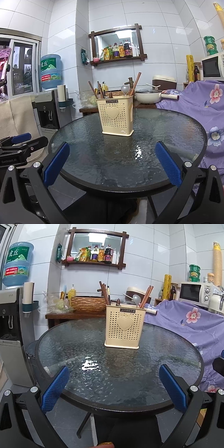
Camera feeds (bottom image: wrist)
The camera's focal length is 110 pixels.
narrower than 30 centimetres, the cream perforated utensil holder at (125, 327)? yes
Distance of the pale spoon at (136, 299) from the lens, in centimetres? roughly 41.5 centimetres
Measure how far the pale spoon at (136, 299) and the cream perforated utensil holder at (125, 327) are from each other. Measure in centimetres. roughly 12.3 centimetres
